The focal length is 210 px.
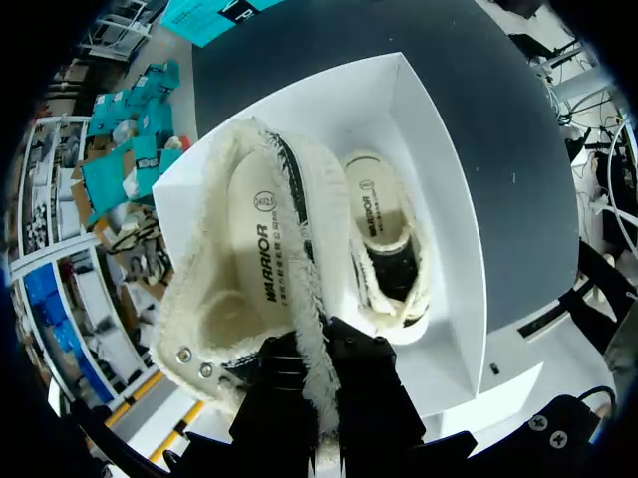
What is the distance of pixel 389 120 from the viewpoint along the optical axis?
0.798ft

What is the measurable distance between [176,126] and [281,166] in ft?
5.620

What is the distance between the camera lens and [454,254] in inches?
8.42

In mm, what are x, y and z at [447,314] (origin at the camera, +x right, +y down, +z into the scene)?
(193, 110, 281)

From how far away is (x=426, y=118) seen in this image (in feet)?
0.461

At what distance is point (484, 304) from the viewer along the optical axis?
14.1cm

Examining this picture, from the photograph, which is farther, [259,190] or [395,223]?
[395,223]

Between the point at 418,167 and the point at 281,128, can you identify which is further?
the point at 418,167

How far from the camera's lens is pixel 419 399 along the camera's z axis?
0.680ft

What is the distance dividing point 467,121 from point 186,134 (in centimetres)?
158.7

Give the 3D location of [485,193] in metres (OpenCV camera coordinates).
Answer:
(0.232, -0.074, 0.232)

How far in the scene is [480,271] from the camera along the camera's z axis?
13.9 cm

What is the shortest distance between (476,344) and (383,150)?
26.7 cm

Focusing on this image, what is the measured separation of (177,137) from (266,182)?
4.908ft

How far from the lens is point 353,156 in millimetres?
234

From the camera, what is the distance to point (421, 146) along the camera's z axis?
7.62 inches

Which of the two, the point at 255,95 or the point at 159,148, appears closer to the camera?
the point at 255,95

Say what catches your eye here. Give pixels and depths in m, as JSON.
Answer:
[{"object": "shoebox", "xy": [439, 179], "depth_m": 0.184}]
